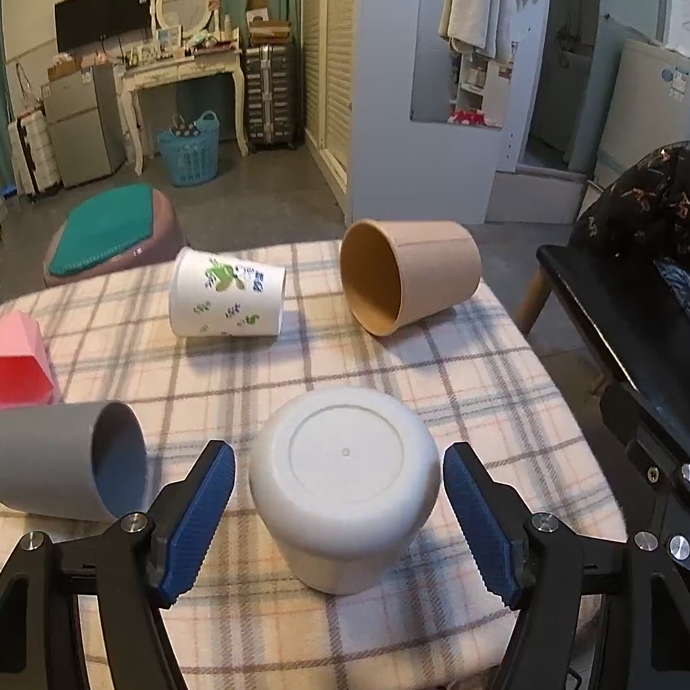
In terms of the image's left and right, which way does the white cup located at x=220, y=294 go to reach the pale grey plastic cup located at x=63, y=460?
left
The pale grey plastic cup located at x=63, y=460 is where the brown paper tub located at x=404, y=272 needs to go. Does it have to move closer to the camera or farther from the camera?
closer
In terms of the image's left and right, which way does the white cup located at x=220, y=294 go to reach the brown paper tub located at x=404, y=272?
right
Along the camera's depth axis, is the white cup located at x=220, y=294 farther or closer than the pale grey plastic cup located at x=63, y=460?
farther
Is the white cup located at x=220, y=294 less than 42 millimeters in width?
no
